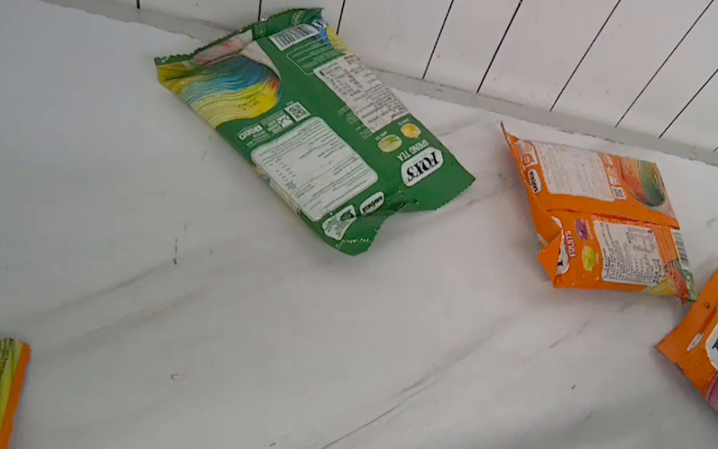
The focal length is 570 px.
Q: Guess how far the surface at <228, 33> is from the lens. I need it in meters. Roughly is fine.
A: It's 0.46 meters away.
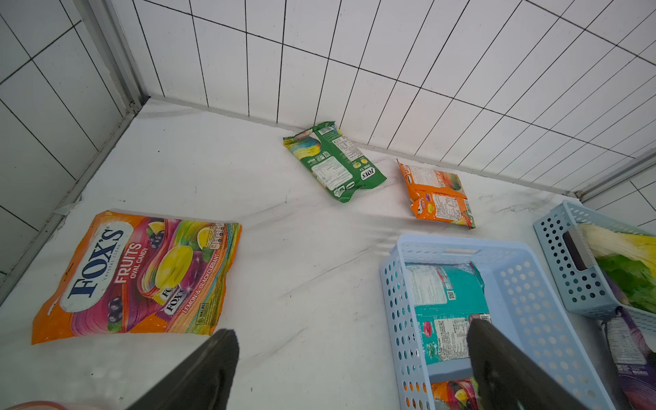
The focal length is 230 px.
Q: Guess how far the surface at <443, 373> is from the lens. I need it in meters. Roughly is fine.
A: It's 0.31 meters away.
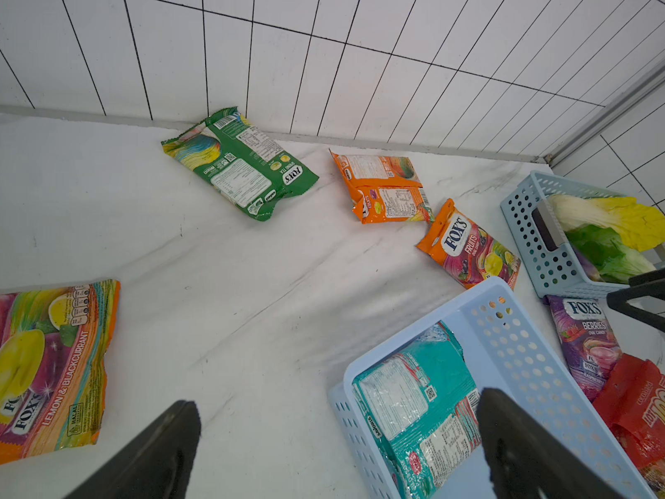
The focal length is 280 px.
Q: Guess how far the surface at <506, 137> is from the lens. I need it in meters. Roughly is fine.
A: It's 0.66 meters away.
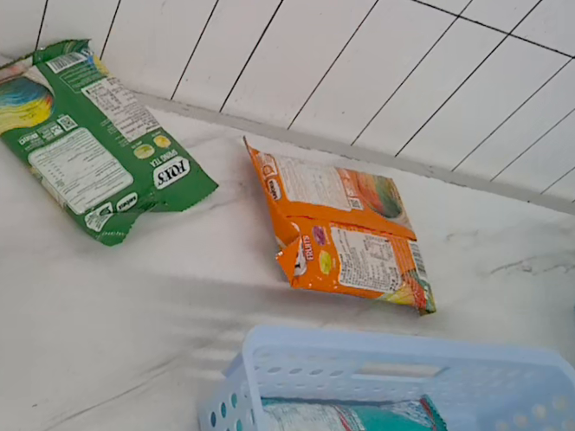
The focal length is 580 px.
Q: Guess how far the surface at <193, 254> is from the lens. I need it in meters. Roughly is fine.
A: It's 0.44 meters away.
